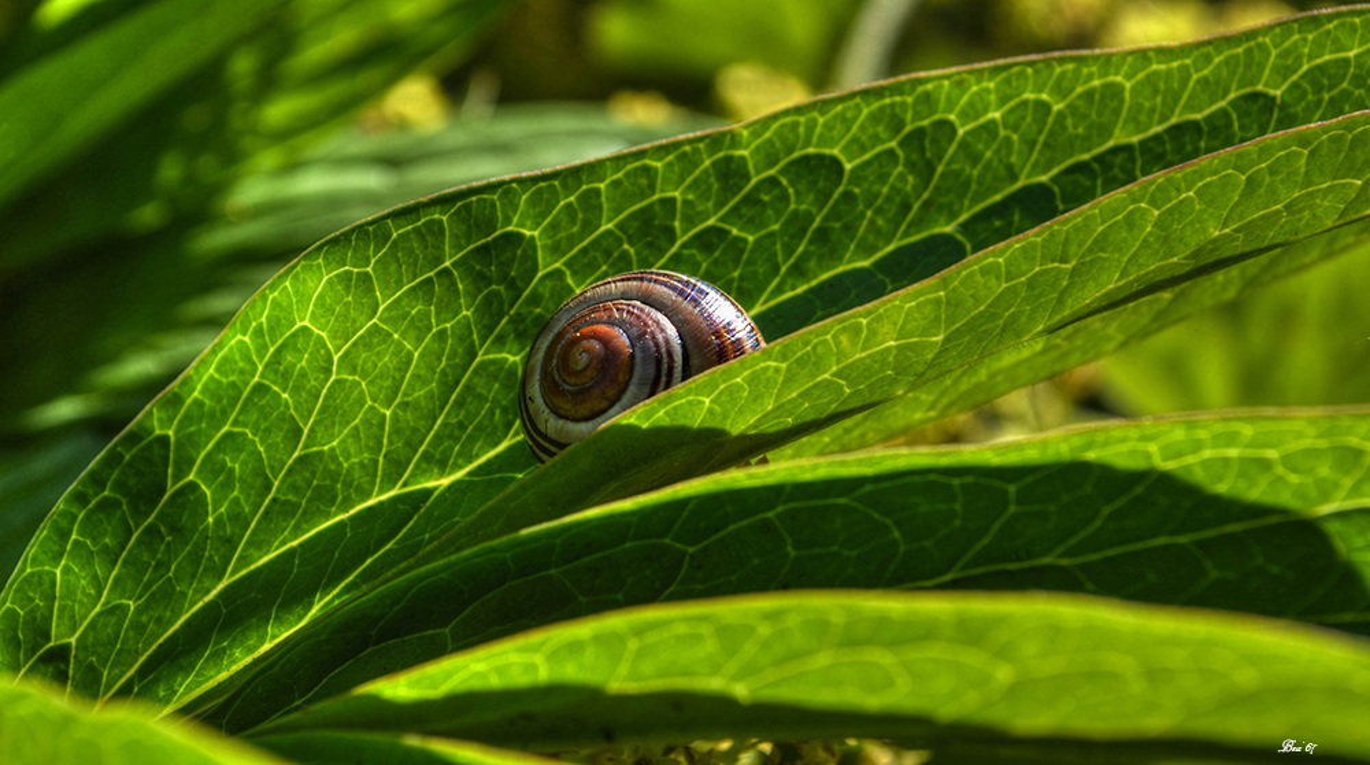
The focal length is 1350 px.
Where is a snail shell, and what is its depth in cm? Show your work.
Pixel: (624, 351)
Edges: (519, 406), (728, 296)
Size in the image = √((728 - 519)² + (406 - 296)²) = 236 px
Real size ≈ 2.0 cm
Distance = focal length · real size / size in the image = 1350 · 2.0 / 236 = 11.4 cm
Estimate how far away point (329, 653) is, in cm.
9.9
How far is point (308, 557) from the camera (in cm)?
10.5
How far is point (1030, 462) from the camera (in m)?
0.088
